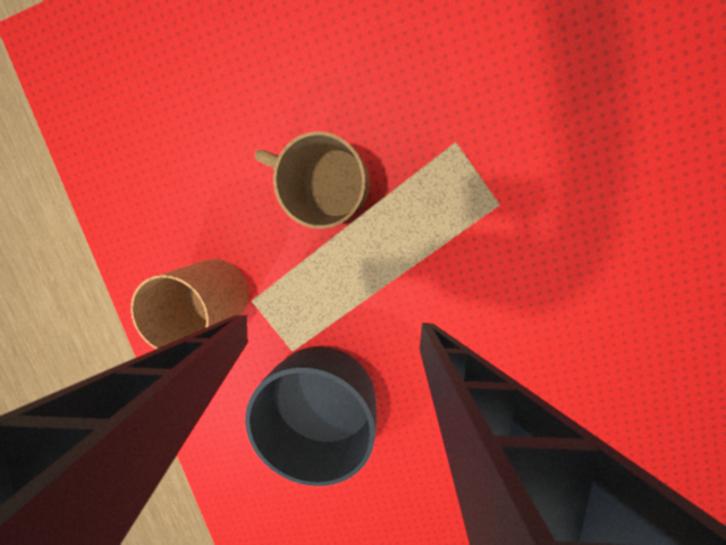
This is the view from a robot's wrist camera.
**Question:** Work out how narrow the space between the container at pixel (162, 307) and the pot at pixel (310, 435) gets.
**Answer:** 63 millimetres

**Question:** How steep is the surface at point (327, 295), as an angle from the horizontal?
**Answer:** 0 degrees

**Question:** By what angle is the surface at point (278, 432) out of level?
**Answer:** 84 degrees

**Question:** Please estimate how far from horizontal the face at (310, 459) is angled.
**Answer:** 86 degrees

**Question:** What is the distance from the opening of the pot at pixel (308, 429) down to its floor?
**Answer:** 54 millimetres

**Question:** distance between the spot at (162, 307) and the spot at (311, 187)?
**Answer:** 188 millimetres

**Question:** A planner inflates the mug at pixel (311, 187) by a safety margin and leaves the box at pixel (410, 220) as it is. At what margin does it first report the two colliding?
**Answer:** 5 millimetres

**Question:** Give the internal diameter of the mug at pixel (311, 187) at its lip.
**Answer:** 69 millimetres

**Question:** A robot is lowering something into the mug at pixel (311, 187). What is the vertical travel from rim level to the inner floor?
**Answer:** 66 millimetres

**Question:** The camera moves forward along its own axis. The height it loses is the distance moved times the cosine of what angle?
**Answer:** 14 degrees

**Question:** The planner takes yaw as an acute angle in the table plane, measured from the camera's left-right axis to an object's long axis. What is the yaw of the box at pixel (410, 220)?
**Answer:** 38 degrees

